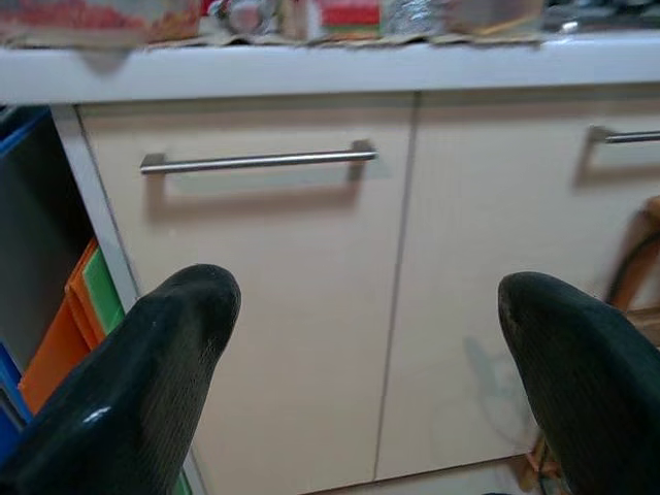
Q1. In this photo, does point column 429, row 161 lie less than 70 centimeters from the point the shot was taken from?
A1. Yes.

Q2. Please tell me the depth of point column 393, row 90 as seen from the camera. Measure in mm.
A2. Depth: 381 millimeters.

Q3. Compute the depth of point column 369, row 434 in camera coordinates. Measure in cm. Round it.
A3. Its depth is about 69 centimeters.

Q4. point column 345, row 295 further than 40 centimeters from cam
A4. Yes.

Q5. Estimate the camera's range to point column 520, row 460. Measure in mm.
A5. Maybe 830 millimeters.

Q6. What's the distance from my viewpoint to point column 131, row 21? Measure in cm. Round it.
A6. Depth: 31 centimeters.

